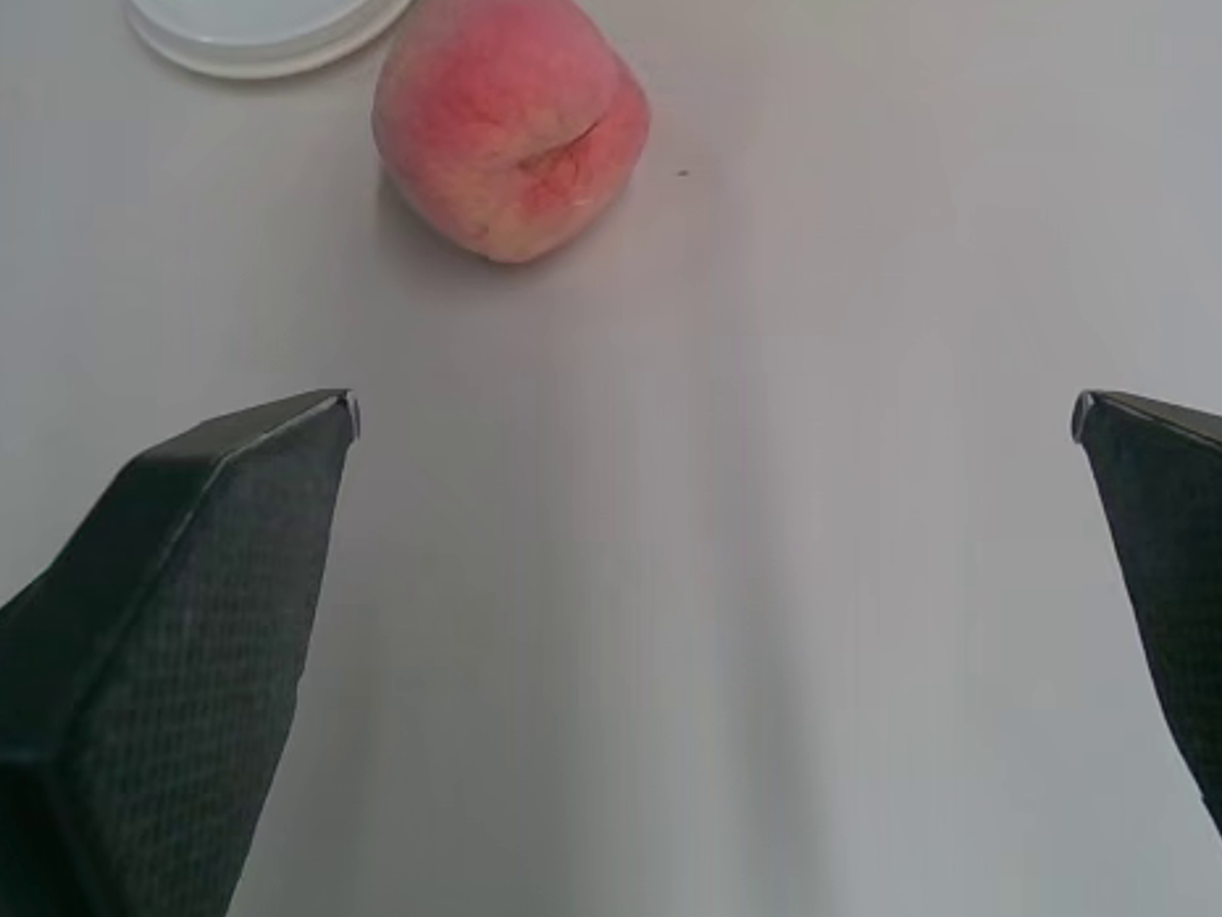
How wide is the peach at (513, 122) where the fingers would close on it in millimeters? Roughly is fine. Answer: Just about 57 mm.
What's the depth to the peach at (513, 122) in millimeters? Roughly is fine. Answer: 208 mm.
